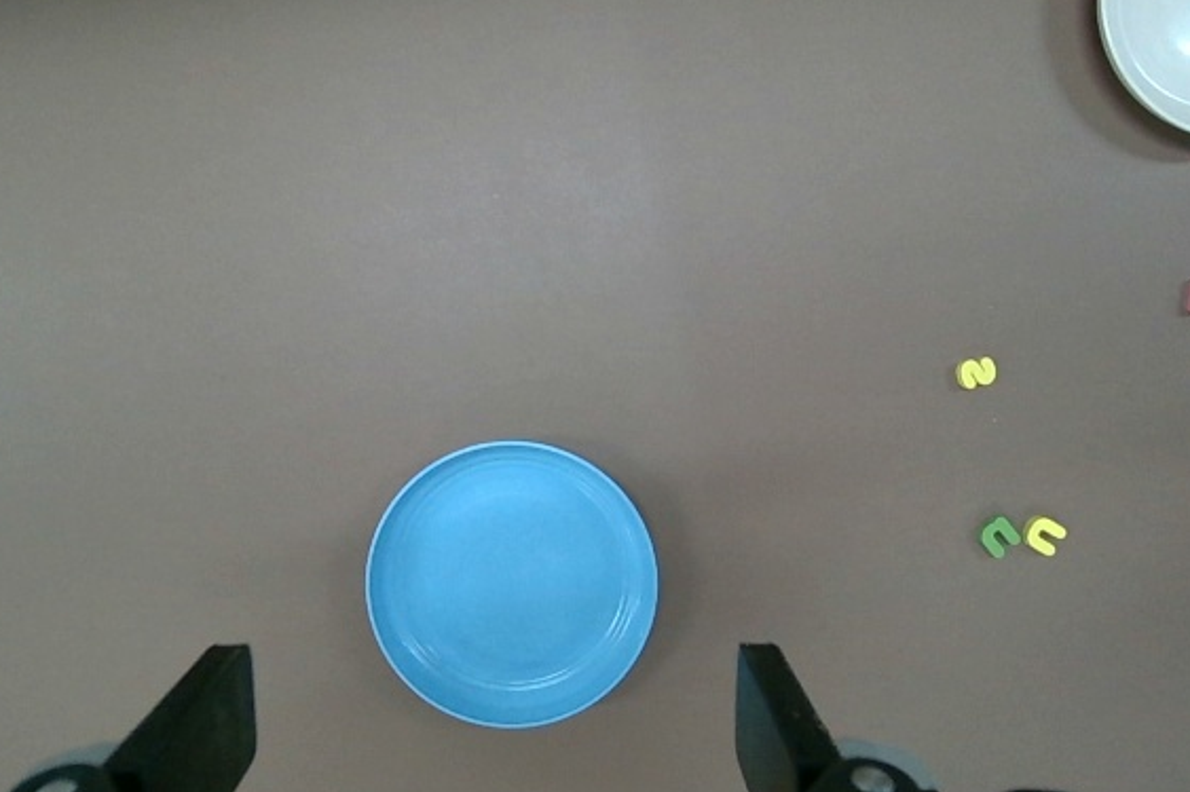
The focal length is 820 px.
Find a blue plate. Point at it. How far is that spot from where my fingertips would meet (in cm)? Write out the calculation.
Where the fingertips would meet: at (498, 660), depth ≈ 16.4 cm
Blue plate: at (512, 558), depth ≈ 57.1 cm
Forward = object depth - fingertip depth = 57.1 - 16.4 = 40.7 cm
Right of the fingertips ≈ -1.6 cm
Down from the fingertips ≈ 8.2 cm
Distance = √(forward² + right² + down²) = √(40.7² + (-1.6)² + 8.2²) = 41.5 cm
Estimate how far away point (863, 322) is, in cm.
57.3
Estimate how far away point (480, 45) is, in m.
0.57
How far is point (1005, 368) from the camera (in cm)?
57.4
